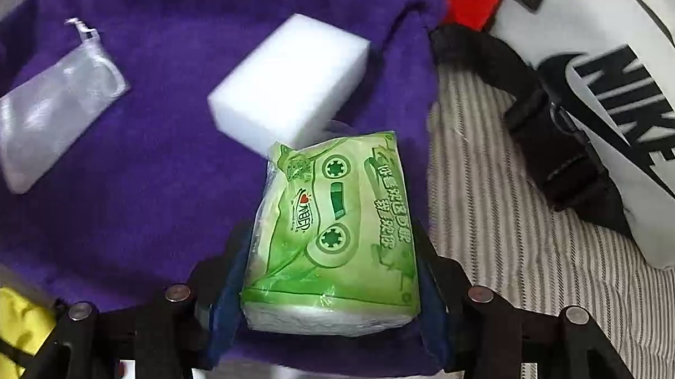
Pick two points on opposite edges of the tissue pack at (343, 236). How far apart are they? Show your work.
Physical size ≈ 5.0 cm
Endpoints: (252, 247), (411, 229)
Size in pixels = √((411 - 252)² + (247 - 229)²) = 160 px
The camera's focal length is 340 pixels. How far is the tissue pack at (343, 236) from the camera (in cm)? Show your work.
Depth = focal length · physical size / size in pixels = 340 · 5.0 / 160 = 10.6 cm
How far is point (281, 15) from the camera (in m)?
0.213
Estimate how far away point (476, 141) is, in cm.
20.6
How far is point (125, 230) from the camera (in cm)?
14.9
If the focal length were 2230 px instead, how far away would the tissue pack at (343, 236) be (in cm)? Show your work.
Depth = focal length · physical size / size in pixels = 2230 · 5.0 / 160 = 69.7 cm
